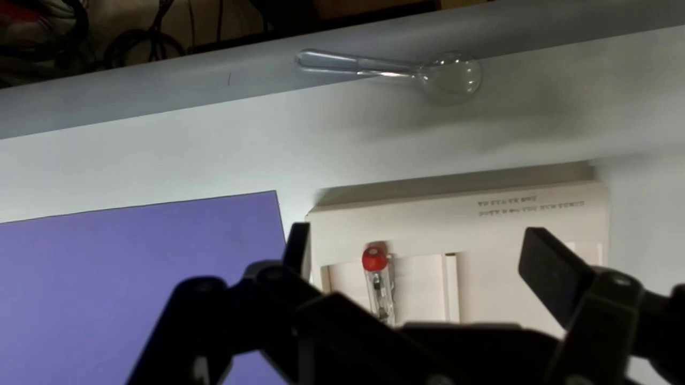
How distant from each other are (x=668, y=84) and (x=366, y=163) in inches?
7.98

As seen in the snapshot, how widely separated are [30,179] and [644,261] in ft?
1.439

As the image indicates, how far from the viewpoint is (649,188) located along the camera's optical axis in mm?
270

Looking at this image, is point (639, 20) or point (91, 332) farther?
point (91, 332)

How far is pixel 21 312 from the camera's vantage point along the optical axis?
29.8 centimetres

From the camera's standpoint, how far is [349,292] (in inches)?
11.39

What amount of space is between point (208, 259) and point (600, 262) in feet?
0.882

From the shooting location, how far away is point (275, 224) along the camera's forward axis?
28.0cm

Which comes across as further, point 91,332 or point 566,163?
point 91,332

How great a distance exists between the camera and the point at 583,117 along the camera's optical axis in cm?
26.2

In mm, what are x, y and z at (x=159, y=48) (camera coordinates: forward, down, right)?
(960, -357, -454)

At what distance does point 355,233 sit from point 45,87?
233 mm

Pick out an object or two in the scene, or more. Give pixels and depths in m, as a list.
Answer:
- white table (134, 166): 0.273 m

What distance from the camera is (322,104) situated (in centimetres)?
26.3

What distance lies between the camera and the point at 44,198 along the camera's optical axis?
279 millimetres

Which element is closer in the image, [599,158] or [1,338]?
[599,158]

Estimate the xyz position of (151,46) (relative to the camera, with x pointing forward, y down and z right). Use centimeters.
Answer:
(96.9, -36.4, -47.9)

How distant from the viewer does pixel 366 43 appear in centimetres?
25.7
